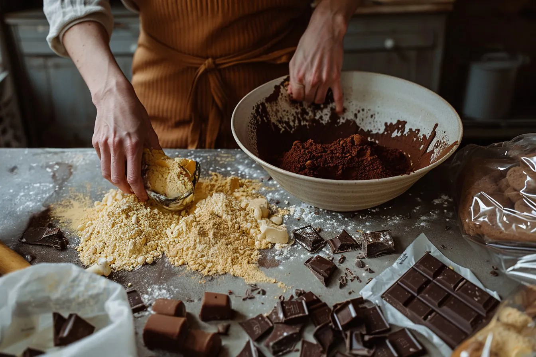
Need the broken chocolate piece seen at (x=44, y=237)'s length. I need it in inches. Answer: 2.3
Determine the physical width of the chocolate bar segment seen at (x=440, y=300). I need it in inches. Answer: 2.8
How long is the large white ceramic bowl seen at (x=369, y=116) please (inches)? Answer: 12.6
